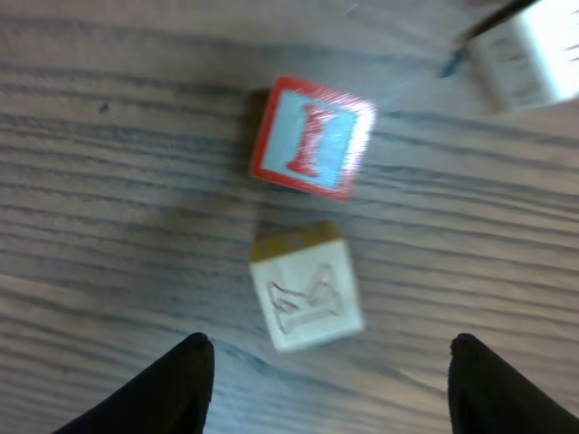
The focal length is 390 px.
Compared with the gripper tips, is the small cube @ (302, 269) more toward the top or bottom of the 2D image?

top

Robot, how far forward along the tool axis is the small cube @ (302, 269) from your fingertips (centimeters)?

2.7

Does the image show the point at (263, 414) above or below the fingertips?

below

